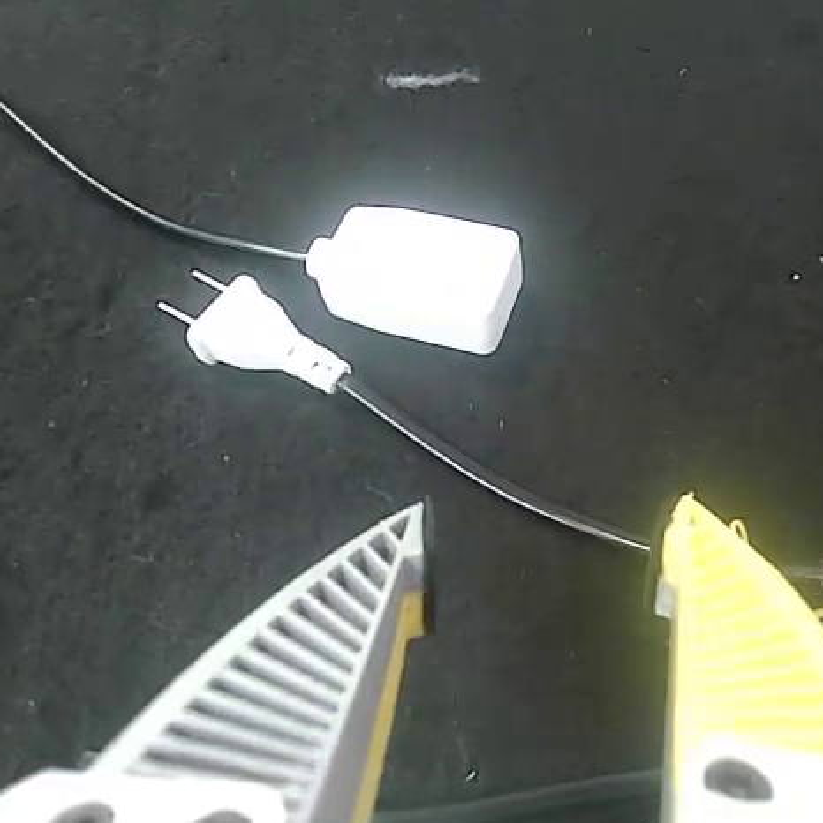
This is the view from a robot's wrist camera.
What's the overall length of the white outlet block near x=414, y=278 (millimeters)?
around 57 millimeters

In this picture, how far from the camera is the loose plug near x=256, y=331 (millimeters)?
205 millimeters, roughly.

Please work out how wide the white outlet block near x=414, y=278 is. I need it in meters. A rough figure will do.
0.03 meters wide.

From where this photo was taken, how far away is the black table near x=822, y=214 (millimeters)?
I'd estimate 244 millimeters.

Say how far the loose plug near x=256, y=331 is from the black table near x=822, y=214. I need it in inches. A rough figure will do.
7 inches

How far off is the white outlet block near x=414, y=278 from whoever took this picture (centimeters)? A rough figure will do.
20 centimeters, roughly.

